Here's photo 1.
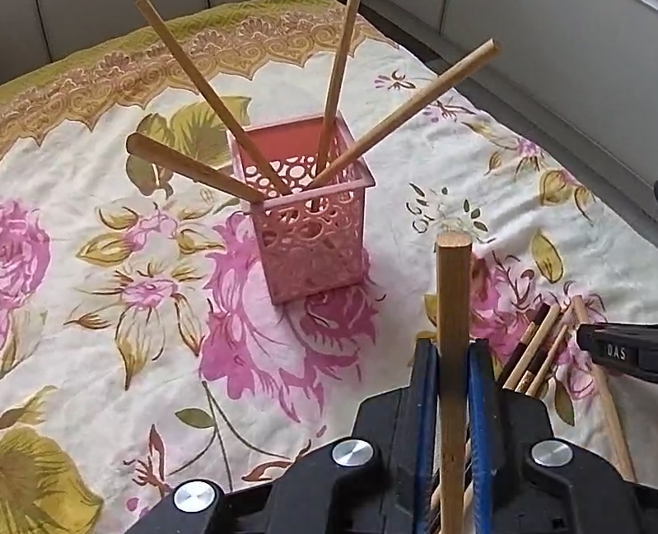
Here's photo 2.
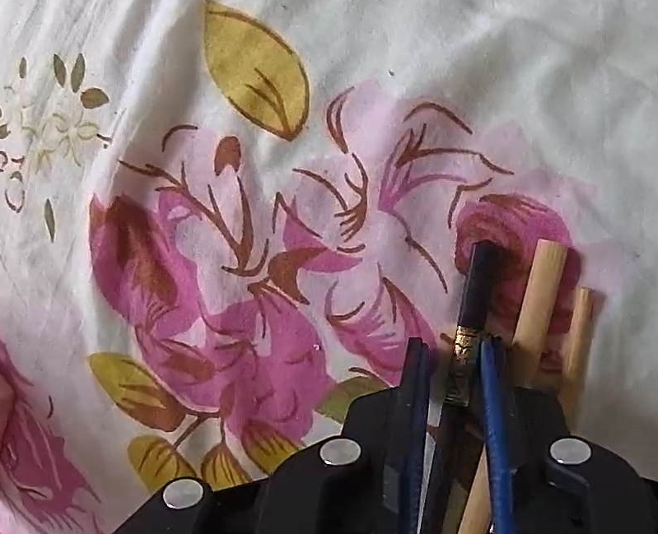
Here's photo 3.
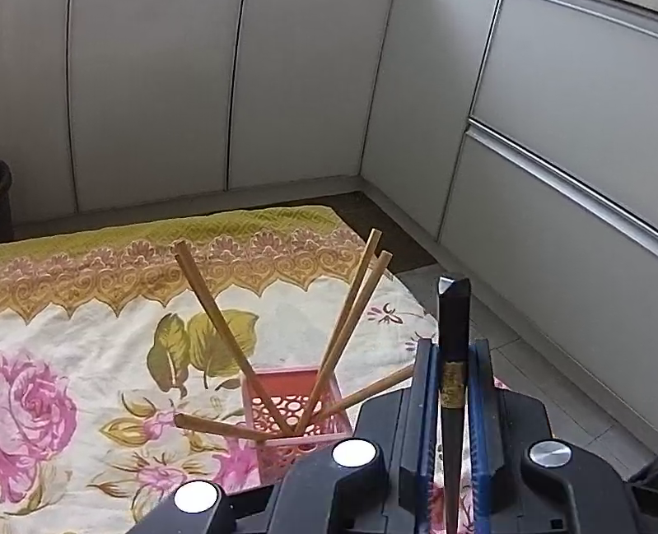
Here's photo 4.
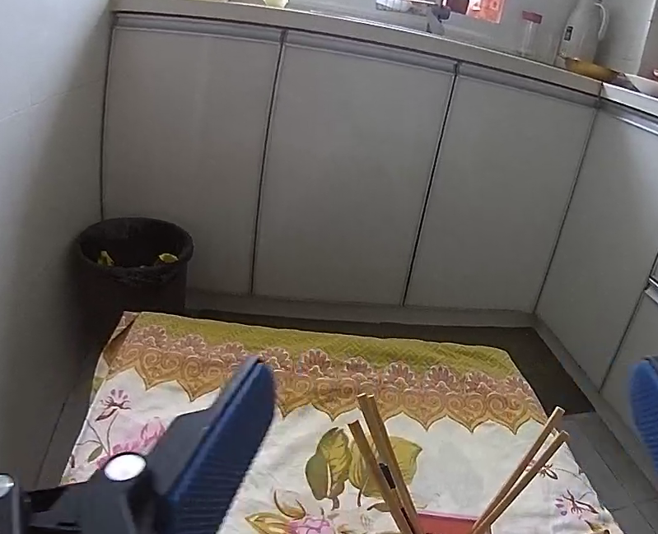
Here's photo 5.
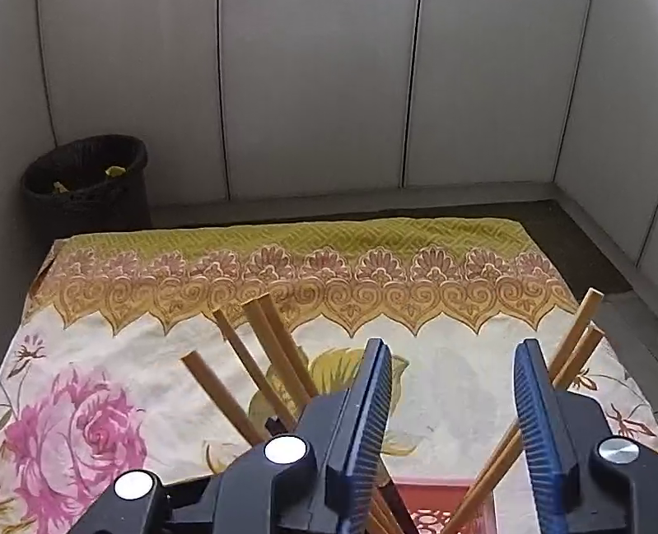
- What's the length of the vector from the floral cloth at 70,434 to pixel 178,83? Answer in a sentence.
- That's roughly 77.4 centimeters.
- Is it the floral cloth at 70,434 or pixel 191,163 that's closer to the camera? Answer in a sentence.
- The nearer one is the floral cloth at 70,434.
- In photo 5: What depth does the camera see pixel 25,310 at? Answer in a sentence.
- I'd estimate 50.9 centimeters.
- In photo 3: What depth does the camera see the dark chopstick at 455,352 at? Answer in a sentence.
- The dark chopstick at 455,352 sits about 11.3 centimeters away.
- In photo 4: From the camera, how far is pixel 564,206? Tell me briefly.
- About 125.7 centimeters.
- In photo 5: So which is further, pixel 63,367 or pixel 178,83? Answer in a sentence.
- Pixel 178,83 sits farther back.
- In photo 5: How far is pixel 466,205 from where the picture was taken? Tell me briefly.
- 123.4 centimeters from the camera.
